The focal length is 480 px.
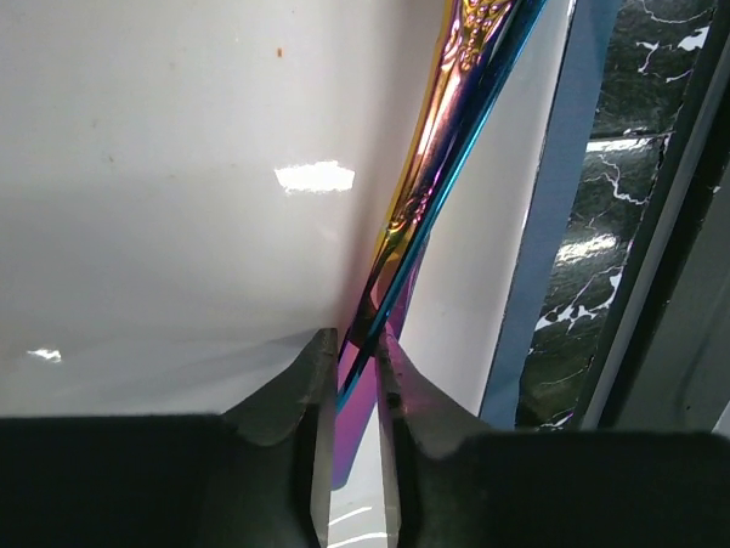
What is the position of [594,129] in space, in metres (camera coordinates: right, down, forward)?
(0.083, -0.052, 0.172)

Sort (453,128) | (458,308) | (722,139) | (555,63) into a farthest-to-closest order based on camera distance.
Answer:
(722,139) → (458,308) → (555,63) → (453,128)

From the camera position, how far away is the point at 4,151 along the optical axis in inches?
3.57

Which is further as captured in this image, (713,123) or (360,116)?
(713,123)

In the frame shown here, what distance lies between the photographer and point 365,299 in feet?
0.46

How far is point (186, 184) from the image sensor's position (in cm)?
10.9

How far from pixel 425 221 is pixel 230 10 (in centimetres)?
7.0

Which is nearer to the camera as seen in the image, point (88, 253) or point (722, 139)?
point (88, 253)

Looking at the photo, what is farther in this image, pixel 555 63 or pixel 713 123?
pixel 713 123

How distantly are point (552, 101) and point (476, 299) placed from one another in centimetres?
7.4

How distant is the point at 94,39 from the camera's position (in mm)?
88

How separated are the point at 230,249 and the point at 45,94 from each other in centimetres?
5.0

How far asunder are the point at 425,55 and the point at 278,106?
0.128 ft

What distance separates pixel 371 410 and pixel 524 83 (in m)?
0.11

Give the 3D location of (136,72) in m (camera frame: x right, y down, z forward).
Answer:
(-0.045, -0.040, 0.094)

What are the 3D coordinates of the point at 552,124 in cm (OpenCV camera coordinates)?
(6.2, -4.9, 15.7)

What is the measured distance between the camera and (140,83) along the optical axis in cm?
9.5

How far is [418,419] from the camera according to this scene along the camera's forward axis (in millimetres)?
81

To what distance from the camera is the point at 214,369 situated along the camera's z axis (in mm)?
138

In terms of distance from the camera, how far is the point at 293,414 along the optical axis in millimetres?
83

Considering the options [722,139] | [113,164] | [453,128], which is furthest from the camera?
[722,139]

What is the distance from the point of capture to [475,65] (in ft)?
0.39
